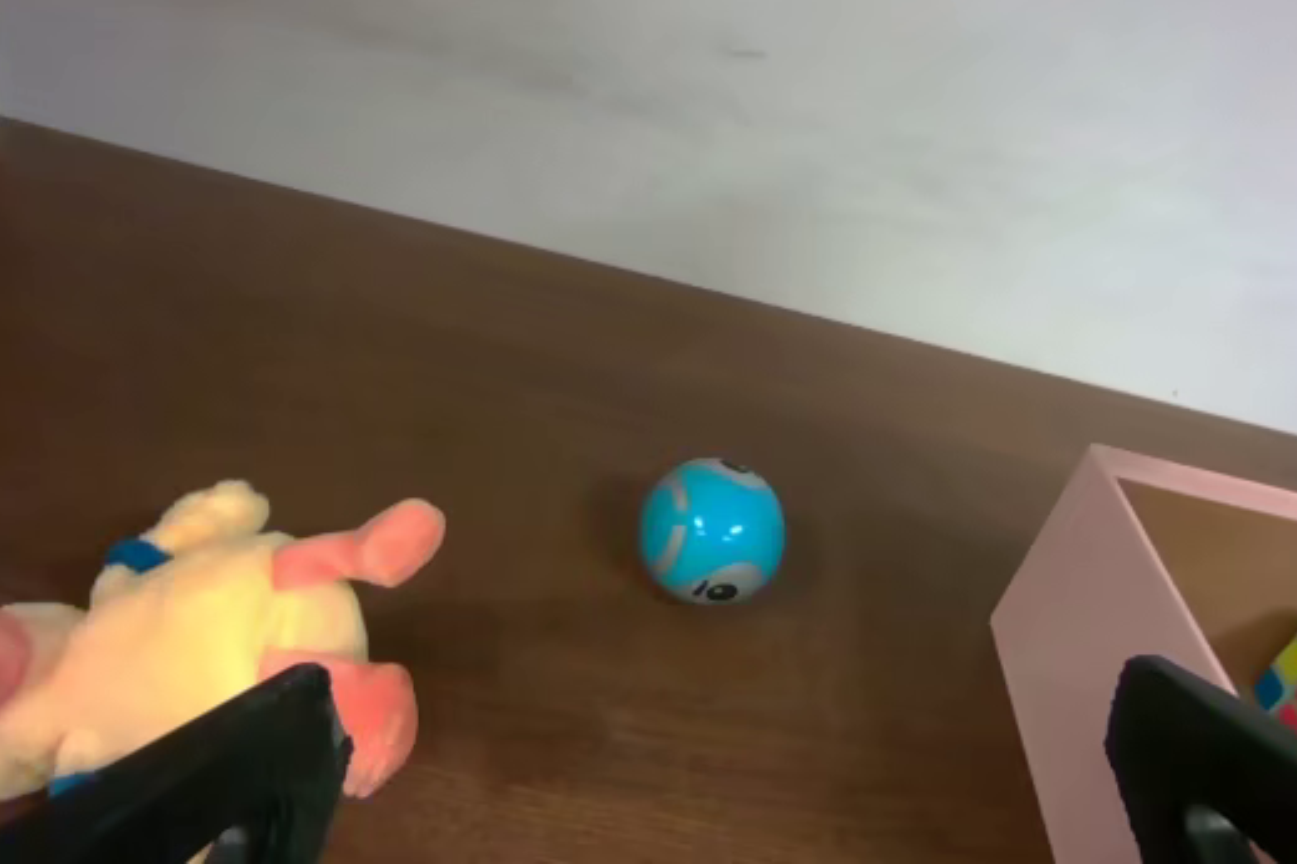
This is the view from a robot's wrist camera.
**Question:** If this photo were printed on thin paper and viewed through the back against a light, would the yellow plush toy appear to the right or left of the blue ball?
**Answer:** Right

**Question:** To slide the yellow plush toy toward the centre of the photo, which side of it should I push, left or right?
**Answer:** Left

